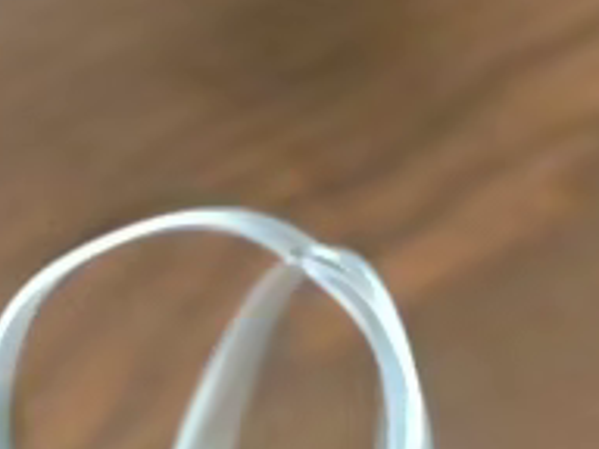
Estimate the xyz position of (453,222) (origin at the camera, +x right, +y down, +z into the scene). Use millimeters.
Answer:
(47, -1, 311)

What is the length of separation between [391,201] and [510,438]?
0.077 metres

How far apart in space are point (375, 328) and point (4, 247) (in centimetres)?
11.5

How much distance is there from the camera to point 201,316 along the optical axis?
305 millimetres

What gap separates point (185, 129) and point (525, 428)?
13.7cm

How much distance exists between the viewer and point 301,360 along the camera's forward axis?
0.301m

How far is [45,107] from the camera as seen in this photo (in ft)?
1.066

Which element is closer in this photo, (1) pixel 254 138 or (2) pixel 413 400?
(2) pixel 413 400

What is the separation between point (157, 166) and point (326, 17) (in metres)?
0.074

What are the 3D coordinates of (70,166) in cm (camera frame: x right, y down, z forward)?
(-7.1, -1.9, 31.9)

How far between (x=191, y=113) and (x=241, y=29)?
34mm

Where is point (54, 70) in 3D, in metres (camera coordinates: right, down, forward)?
(-0.079, -0.051, 0.328)

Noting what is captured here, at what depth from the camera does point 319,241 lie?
0.310 m

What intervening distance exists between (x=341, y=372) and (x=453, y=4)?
126 mm

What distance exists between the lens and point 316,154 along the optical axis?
0.318m

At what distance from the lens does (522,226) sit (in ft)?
1.017

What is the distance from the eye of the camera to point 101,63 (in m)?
0.329

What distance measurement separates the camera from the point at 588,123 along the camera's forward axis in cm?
31.8

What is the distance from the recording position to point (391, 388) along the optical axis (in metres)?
0.298
